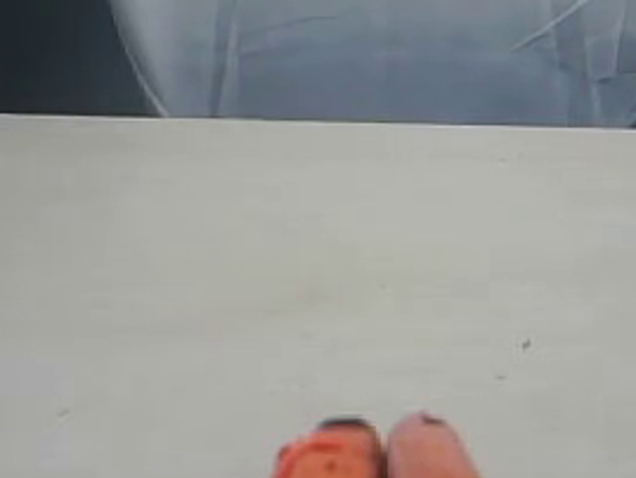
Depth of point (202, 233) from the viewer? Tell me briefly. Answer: Seen from the camera, point (202, 233) lies at a depth of 575 mm.
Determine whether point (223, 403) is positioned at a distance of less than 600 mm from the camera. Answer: Yes
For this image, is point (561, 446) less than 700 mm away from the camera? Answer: Yes
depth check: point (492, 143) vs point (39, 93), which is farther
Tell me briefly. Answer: In this photo, of point (492, 143) and point (39, 93), the more distant one is point (39, 93).
